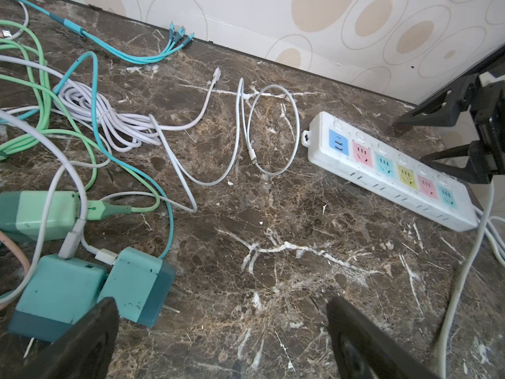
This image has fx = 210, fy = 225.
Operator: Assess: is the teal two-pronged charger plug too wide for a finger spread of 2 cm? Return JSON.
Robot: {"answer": true}
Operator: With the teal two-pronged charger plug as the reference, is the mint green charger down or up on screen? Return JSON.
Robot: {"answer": "up"}
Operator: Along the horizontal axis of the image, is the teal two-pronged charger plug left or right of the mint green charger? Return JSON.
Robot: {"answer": "right"}
